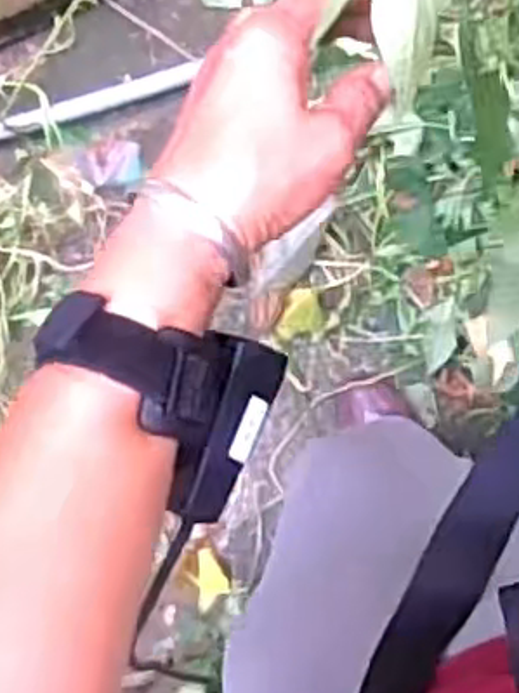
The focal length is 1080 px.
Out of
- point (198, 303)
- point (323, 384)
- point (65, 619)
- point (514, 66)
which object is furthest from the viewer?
point (323, 384)

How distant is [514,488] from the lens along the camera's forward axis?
520 millimetres

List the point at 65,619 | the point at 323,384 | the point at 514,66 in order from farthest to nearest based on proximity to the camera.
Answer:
the point at 323,384 → the point at 514,66 → the point at 65,619

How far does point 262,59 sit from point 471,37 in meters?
0.794

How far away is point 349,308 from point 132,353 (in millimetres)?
890

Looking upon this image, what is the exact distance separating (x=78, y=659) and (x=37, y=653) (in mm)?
14

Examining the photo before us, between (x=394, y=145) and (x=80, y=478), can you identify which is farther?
(x=394, y=145)

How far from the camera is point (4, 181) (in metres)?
1.315

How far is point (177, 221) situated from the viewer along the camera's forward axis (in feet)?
1.235

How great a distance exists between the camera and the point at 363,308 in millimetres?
1240

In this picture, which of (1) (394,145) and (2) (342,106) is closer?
(2) (342,106)

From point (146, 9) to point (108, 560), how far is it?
3.375ft

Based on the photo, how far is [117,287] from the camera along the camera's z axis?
0.369 m

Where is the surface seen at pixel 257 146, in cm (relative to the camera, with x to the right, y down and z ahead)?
(-0.1, -7.2, 38.3)

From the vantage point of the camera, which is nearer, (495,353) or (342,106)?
(342,106)

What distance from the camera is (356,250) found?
1.220 metres

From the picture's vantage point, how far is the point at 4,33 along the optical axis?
1.280m

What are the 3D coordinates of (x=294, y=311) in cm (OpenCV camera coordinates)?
(4.0, -4.1, 124.0)

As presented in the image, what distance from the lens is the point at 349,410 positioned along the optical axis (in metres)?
1.257

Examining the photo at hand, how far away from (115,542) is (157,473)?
29mm

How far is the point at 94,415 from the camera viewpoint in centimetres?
35.0

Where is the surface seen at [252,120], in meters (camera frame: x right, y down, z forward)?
(-0.003, -0.081, 0.384)

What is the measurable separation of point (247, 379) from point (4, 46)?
101.1 cm
